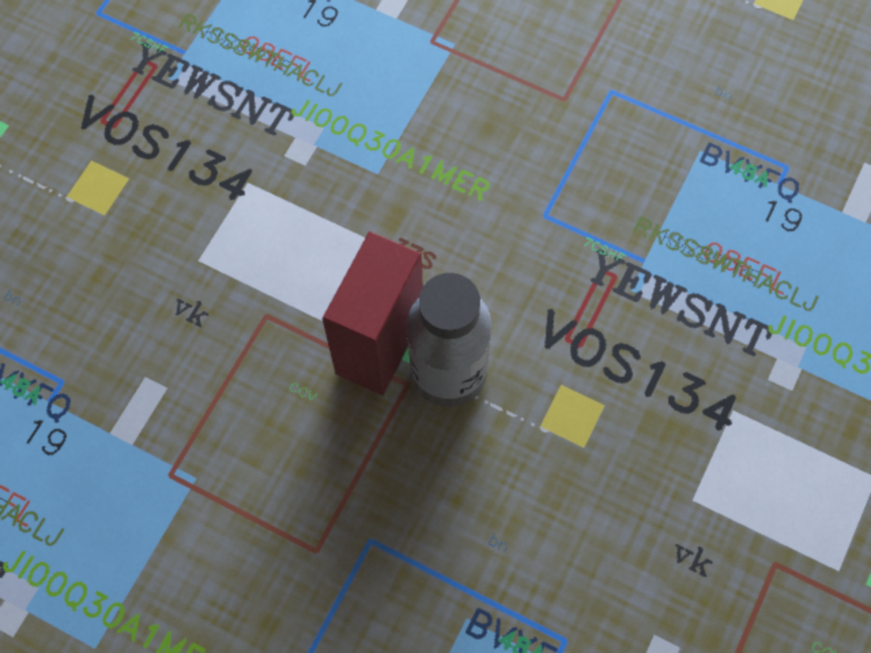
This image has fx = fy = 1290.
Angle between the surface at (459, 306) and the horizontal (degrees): 0 deg
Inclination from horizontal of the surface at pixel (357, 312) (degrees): 0 deg
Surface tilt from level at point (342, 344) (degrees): 90 deg
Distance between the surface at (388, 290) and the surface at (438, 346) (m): 0.04 meters
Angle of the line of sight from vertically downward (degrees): 21 deg
